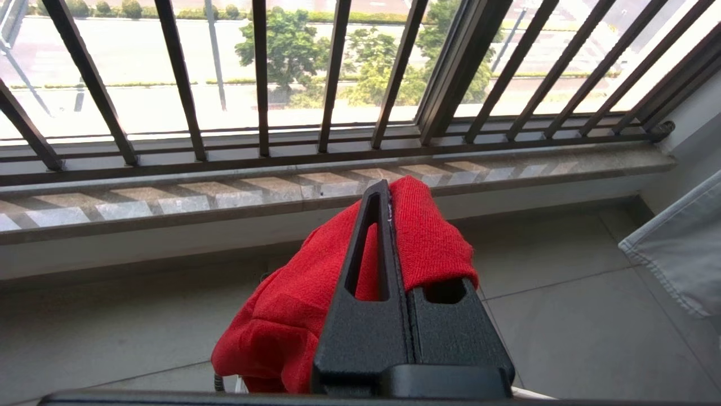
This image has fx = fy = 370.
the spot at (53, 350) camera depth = 819 millimeters
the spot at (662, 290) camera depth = 1234 millimeters
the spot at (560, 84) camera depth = 939 millimeters
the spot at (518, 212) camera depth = 1232 millimeters
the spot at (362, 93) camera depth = 809 millimeters
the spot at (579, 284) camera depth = 1188 millimeters
